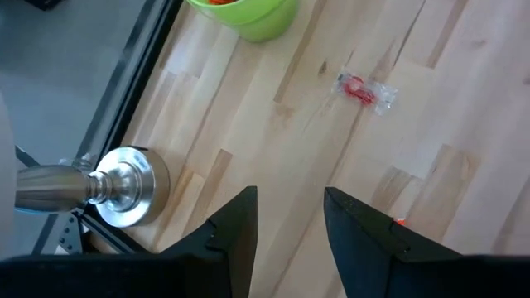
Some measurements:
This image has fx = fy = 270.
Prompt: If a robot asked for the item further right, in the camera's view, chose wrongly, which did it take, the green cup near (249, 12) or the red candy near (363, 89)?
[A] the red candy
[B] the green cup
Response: [B]

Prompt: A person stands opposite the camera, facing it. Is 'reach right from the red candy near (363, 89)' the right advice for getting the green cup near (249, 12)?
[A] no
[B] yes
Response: [B]

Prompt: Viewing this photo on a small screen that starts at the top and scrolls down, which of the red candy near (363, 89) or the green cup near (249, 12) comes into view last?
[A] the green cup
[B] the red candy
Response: [B]

